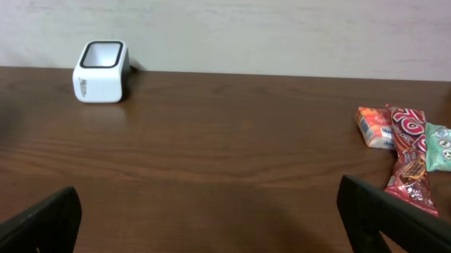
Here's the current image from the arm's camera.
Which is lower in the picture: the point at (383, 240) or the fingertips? In the picture, the point at (383, 240) appears lower than the fingertips.
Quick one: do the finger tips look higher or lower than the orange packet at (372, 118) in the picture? The finger tips are lower in the picture.
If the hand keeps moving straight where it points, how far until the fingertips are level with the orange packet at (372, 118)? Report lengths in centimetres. 29 centimetres.
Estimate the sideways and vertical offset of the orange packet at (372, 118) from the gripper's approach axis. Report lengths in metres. Move the gripper 0.27 metres to the right and 0.11 metres down.
